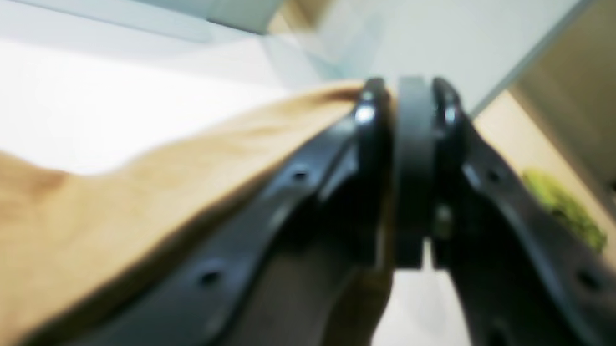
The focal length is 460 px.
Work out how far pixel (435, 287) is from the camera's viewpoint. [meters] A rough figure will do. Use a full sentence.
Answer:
Judging by eye, pixel (435, 287) is 0.57 m from the camera.
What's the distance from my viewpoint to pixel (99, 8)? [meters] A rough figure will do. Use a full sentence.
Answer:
Relative to the camera, pixel (99, 8) sits at a depth of 0.58 m.
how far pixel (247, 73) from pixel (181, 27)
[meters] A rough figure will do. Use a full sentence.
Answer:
As the crow flies, pixel (247, 73) to pixel (181, 27) is 0.10 m.
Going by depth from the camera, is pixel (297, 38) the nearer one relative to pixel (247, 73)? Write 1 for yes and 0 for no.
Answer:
0
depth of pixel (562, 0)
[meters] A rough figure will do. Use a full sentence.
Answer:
The camera depth at pixel (562, 0) is 0.50 m.
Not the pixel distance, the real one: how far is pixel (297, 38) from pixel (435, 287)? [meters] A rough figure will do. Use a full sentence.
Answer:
The direct distance between pixel (297, 38) and pixel (435, 287) works out to 0.47 m.
